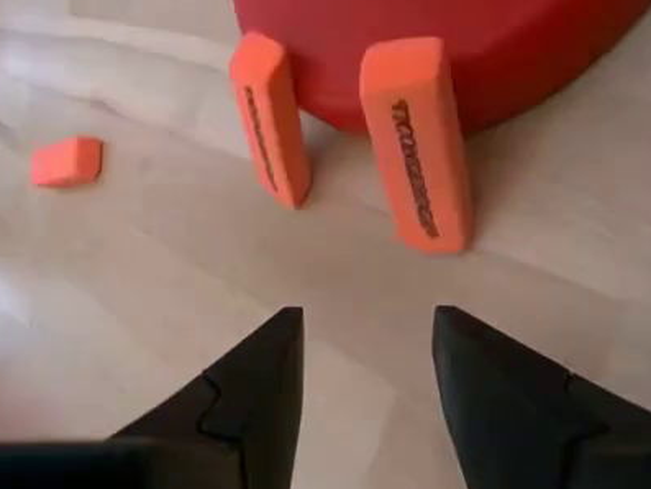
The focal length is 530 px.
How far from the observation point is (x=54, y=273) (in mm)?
305

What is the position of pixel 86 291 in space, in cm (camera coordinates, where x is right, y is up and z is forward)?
(-12.7, -2.5, 28.2)

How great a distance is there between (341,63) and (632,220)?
8.8cm

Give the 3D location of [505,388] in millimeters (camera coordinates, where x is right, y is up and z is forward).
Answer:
(25, -20, 74)

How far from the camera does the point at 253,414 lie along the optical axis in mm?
63

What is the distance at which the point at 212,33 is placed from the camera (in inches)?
9.31

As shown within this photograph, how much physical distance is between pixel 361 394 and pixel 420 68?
0.101 meters

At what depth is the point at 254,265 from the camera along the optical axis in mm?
206

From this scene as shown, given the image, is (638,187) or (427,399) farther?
(427,399)

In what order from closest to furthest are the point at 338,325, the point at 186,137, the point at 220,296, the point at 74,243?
the point at 338,325, the point at 220,296, the point at 186,137, the point at 74,243

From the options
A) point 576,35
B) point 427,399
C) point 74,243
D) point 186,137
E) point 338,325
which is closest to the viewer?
point 576,35

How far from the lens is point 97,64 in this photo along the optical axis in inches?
11.74

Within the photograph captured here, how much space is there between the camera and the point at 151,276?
0.247 metres

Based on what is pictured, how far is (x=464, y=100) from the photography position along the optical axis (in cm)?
14.1

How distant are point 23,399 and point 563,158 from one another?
12.56 inches

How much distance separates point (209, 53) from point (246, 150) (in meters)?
0.055

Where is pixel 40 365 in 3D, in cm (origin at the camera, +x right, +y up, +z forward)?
(-16.4, -6.9, 30.5)

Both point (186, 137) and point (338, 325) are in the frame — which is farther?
point (186, 137)

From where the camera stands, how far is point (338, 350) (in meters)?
0.178

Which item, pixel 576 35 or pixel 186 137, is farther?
pixel 186 137

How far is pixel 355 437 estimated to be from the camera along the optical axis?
0.171 metres

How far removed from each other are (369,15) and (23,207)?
0.930 feet

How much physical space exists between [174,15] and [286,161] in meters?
0.129
